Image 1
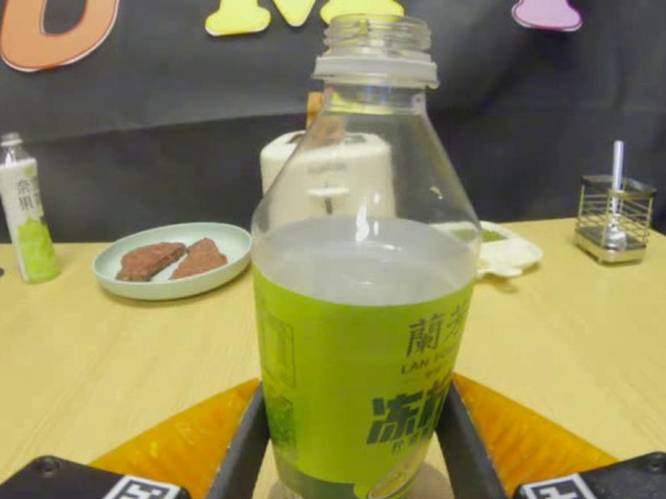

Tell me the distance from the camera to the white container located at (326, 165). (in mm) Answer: 100
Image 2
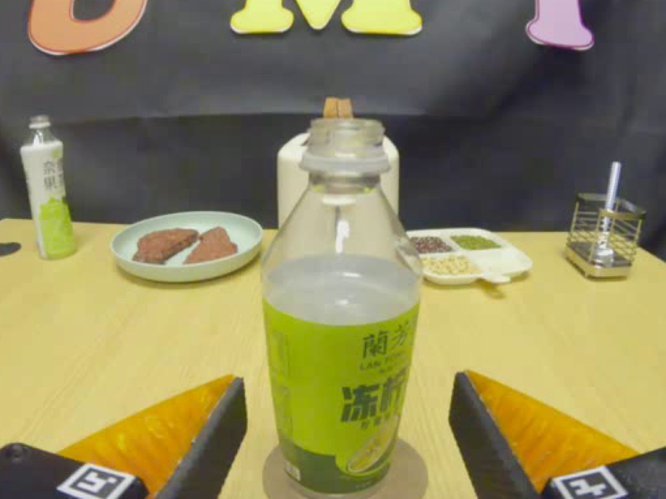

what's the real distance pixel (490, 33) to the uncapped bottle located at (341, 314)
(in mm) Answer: 707
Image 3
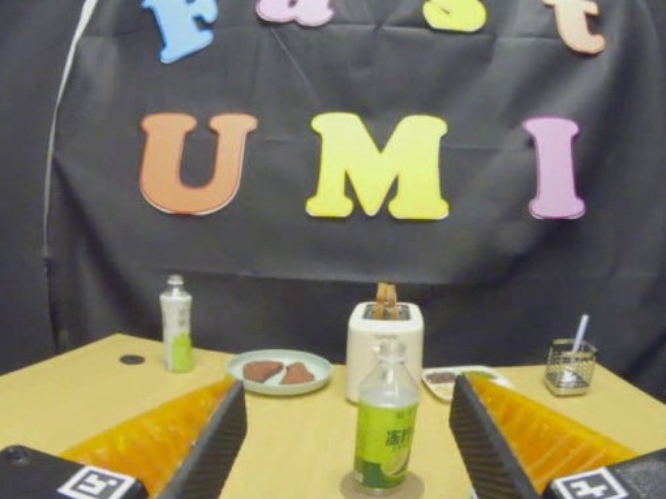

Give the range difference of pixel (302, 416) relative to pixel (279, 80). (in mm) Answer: -371
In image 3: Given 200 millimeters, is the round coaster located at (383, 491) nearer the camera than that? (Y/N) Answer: N
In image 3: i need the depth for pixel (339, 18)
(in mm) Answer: 906
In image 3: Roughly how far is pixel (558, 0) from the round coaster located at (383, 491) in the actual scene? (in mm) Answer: 1310
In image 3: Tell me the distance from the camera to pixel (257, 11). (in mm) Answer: 918
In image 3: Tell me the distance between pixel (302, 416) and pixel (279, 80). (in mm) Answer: 842
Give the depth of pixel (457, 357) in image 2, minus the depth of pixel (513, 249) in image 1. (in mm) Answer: -132
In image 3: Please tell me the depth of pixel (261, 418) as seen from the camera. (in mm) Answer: 552
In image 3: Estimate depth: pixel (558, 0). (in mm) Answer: 836
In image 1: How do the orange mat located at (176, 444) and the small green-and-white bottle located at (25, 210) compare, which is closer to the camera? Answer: orange mat
